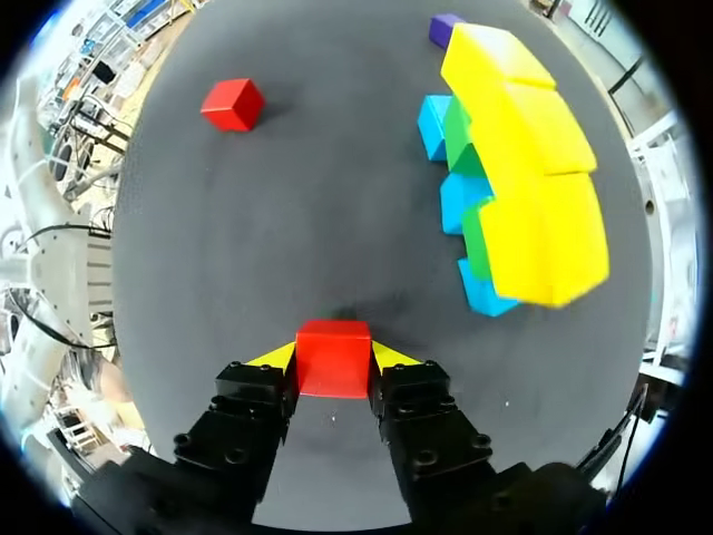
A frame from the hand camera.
Q1. From this vantage point, how far off is the point at (296,149)?
(A) 26.2 cm
(B) 7.2 cm
(C) 13.8 cm
(D) 49.8 cm
A1. C

Q2. So how much further back is the red cube at (332,357) than the point at (499,278), then?
(A) 2.9 cm
(B) 12.8 cm
(C) 4.8 cm
(D) 7.8 cm
A2. A

Q3. camera-to-point at (400,350) minus camera-to-point at (333,391)?
(A) 1.7 cm
(B) 3.5 cm
A3. B

